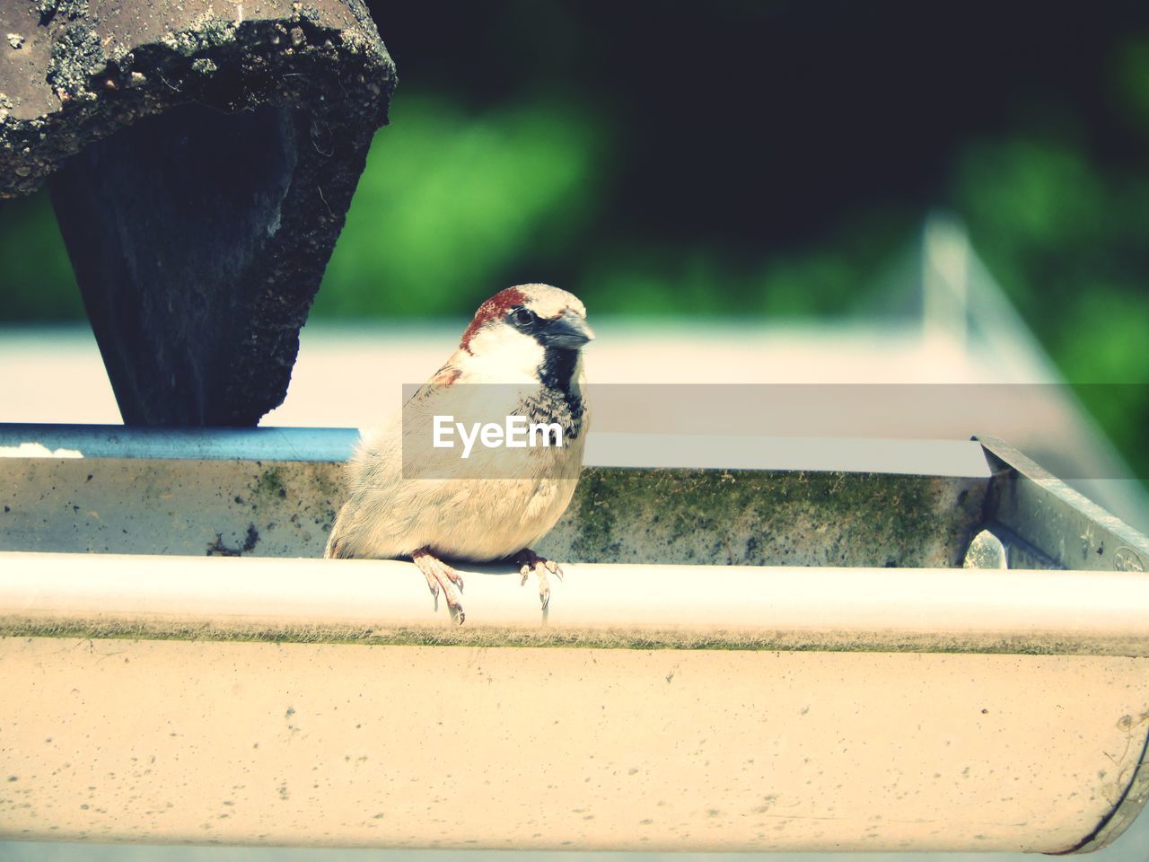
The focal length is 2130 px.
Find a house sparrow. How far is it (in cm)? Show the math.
Pixel: (487, 477)
Endpoints: (409, 555), (574, 298)
Span in pixels = sqrt((574 - 409)^2 + (555 - 298)^2) = 305 px
Actual span ≈ 9.0 cm
Distance from the camera = focal length * actual span / span in pixels = 2130 * 9.0 / 305 = 62.9 cm
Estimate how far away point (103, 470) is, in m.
0.682
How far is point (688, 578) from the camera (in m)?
0.521
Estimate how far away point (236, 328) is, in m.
0.637
